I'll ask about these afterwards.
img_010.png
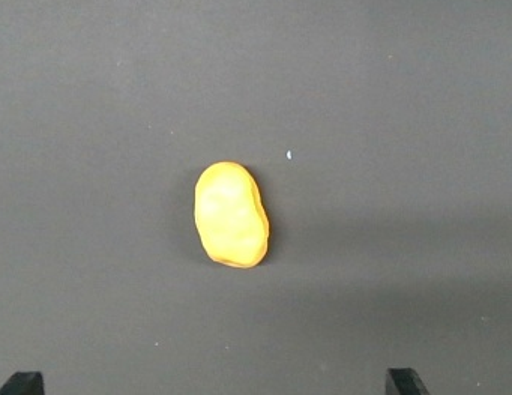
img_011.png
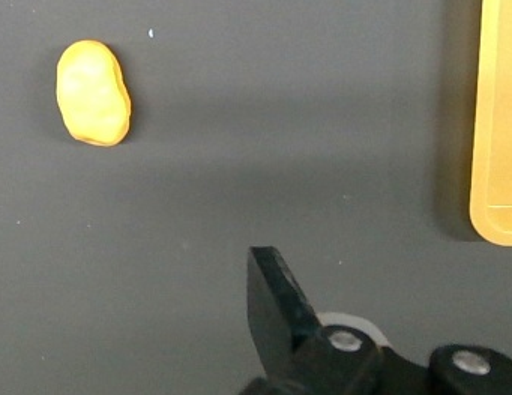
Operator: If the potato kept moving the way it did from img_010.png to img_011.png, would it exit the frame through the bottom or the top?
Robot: the top
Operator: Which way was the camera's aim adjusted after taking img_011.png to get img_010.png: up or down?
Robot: up
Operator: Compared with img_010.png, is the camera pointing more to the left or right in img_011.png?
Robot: right
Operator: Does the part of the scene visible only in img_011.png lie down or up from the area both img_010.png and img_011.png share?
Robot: down
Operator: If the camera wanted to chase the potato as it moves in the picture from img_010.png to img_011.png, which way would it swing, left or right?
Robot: left
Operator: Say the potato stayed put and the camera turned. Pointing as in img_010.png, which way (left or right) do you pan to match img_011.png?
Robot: right
